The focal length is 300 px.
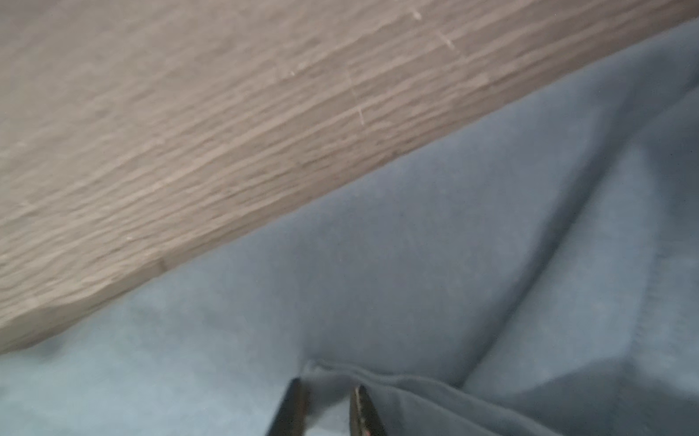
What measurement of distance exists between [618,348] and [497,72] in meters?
0.077

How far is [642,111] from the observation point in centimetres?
8.0

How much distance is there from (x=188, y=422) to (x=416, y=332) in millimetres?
87

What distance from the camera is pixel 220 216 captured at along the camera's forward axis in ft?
0.328

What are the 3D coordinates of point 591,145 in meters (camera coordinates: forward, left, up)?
(0.083, -0.064, 0.018)

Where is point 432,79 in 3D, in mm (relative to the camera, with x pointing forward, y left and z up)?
(90, -24, 38)

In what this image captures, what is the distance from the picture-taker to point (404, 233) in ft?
0.299

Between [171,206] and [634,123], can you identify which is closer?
[634,123]

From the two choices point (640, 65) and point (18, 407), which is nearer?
point (640, 65)

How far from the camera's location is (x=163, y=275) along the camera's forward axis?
99 mm

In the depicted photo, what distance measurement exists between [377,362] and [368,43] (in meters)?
0.093

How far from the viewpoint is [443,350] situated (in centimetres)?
9.1

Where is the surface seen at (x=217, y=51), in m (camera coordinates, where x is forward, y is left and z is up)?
(0.096, 0.043, 0.050)

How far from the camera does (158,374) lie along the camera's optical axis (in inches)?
3.90

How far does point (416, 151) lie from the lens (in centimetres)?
9.0

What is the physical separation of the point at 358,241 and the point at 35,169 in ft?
0.405

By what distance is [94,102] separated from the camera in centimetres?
10.2

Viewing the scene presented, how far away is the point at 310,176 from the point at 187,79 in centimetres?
5.1

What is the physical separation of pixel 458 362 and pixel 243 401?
0.240 ft

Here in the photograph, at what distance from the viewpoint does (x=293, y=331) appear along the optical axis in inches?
3.81
